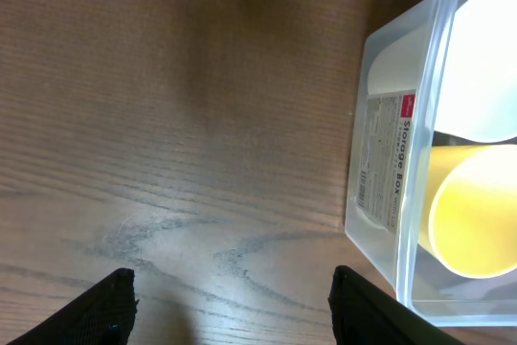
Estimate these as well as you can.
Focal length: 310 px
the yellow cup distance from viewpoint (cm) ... 19.9
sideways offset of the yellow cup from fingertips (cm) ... right 16.2
